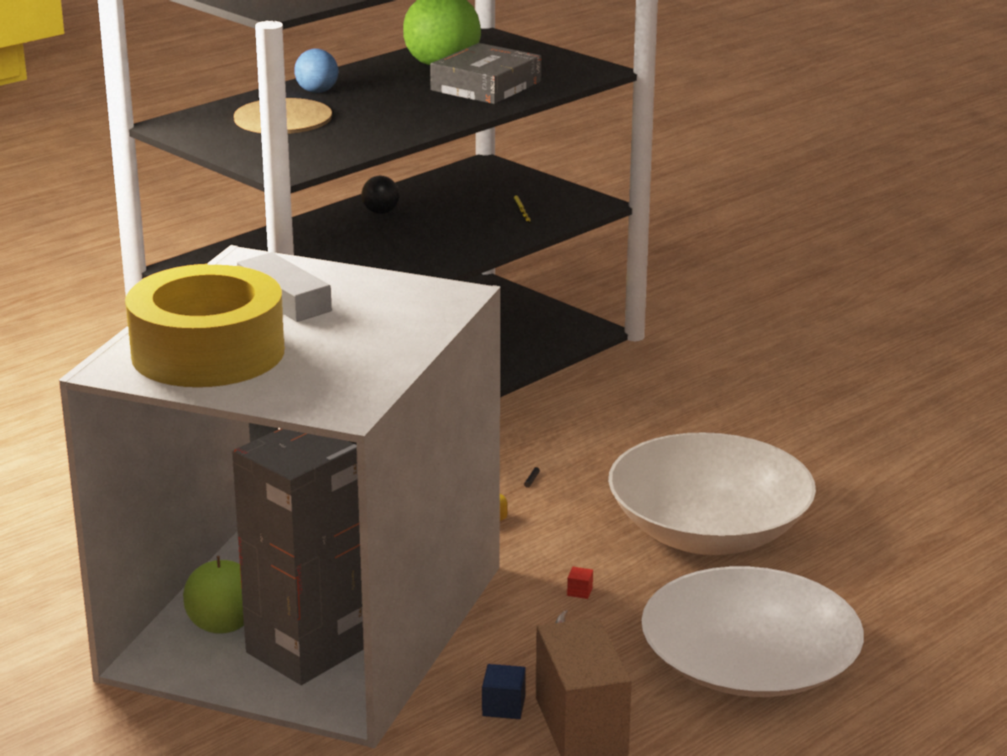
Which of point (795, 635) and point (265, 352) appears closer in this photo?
point (265, 352)

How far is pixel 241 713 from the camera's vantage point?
1485 millimetres

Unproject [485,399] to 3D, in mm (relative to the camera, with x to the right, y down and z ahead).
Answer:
(-15, 17, 1568)

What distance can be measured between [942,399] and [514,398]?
1.438 feet

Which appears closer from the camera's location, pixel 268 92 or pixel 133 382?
pixel 133 382

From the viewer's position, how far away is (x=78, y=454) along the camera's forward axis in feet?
4.714

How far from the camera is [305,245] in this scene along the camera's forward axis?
6.330 ft

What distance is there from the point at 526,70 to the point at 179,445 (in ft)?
1.837

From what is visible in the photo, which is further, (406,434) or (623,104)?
(623,104)

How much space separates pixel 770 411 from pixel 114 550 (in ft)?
2.385

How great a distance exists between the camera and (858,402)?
6.432 ft

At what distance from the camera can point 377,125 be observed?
1813mm

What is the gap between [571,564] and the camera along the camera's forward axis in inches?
66.31

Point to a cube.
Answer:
(580, 582)

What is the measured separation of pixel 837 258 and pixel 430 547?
0.958m

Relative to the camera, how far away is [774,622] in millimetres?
1594

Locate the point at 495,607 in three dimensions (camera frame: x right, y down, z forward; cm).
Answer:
(-0.7, 19.4, 162.2)

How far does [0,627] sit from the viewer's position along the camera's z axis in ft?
5.227
